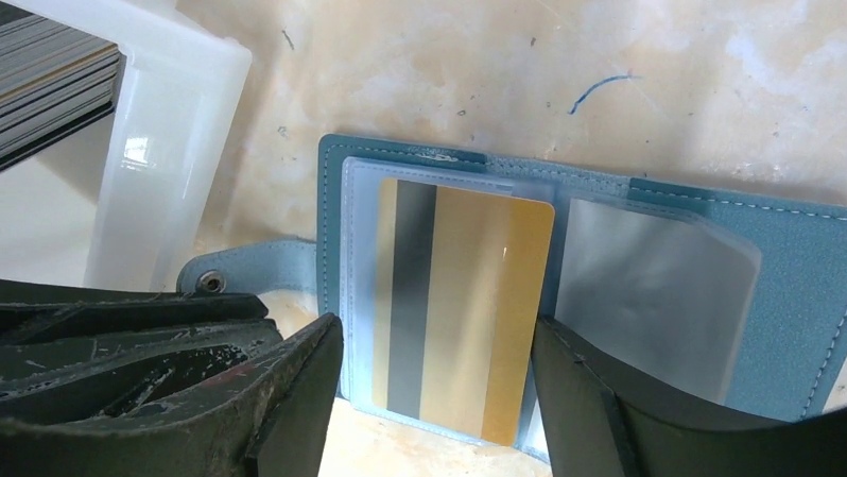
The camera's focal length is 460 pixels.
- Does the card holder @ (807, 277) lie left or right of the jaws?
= right
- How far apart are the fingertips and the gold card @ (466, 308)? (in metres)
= 0.011
